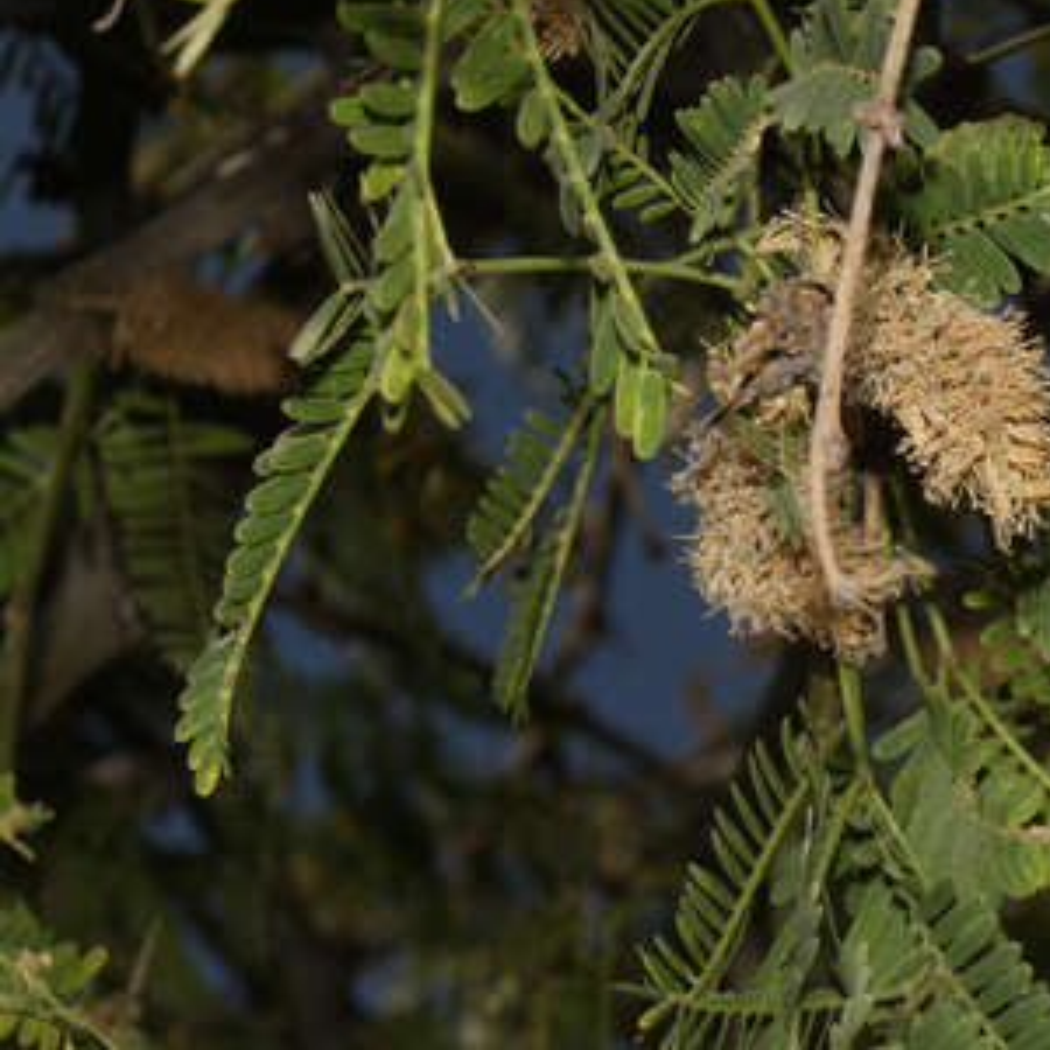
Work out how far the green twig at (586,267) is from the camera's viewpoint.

15.9 in.

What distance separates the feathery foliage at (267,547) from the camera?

15.6 in.

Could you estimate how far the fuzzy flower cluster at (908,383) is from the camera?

15.6 in.

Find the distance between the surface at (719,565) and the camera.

16.3 in.

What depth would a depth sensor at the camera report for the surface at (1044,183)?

16.0 in.

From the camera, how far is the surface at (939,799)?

17.1 in.

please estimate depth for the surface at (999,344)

15.6 in.

